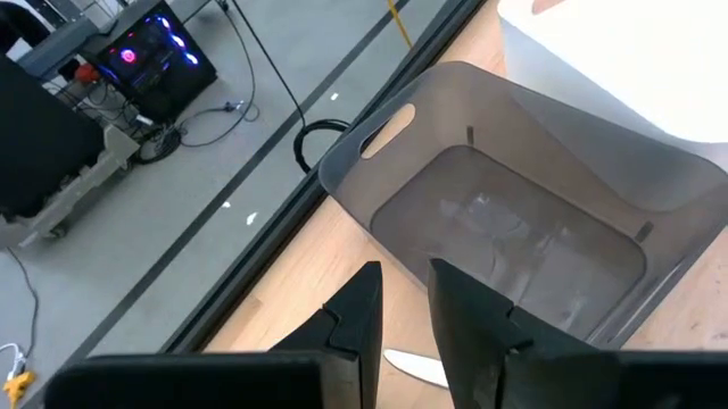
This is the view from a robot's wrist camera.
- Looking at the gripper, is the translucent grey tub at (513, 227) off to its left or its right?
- Right.
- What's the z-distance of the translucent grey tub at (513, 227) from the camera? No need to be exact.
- 11 inches.
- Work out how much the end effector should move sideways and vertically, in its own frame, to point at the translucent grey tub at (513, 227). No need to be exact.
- Right 4 inches, then down 2 inches.
